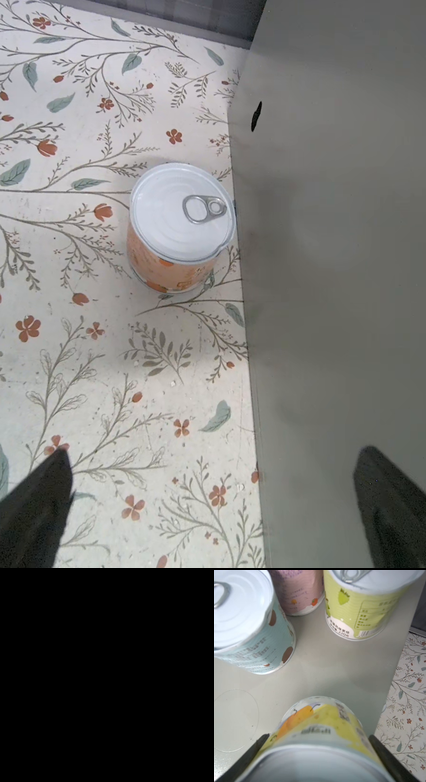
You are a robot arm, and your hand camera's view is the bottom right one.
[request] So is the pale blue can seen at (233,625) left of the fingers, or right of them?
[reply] From what I can see, left.
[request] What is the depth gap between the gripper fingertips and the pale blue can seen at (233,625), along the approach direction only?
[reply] Roughly 29 millimetres ahead of the tips.
